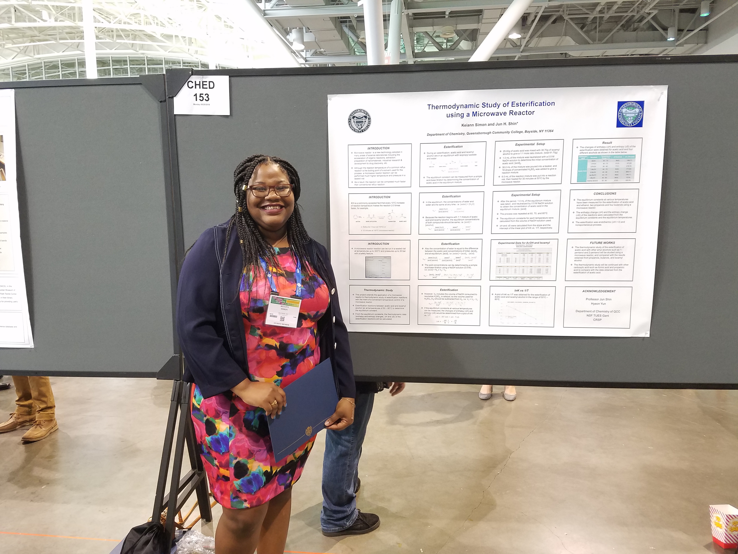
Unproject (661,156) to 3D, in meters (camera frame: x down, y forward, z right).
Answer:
(-0.40, 1.32, 0.97)

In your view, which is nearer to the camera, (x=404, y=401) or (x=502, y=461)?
(x=502, y=461)

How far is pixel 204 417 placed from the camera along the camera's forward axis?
3.75 ft

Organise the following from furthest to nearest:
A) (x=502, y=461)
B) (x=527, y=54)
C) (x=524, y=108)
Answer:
(x=527, y=54)
(x=502, y=461)
(x=524, y=108)

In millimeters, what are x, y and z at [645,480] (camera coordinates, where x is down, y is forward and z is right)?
(1130, 2209, 1538)

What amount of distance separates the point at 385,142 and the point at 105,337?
1278 millimetres

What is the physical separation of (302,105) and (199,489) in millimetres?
1706

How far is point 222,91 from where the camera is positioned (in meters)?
1.37

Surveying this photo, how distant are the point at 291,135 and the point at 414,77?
0.46m

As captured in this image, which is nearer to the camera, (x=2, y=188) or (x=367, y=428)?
(x=2, y=188)

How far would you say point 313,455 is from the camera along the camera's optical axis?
2.52 m

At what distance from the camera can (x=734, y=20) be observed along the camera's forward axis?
5.45 m

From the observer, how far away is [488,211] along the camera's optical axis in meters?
1.38

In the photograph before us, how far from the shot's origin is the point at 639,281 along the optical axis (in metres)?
1.38

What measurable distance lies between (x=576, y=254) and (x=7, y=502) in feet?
9.73

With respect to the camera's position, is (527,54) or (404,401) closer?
(404,401)

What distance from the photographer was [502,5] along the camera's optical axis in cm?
488

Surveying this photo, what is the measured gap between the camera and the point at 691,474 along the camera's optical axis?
2.27 metres

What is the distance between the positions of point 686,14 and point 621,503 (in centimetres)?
756

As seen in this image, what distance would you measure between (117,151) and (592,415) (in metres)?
3.38

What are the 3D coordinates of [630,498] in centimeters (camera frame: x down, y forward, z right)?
(115, 206, 136)

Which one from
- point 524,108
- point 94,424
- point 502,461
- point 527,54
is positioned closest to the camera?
point 524,108

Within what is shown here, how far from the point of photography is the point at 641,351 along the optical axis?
1.42 meters
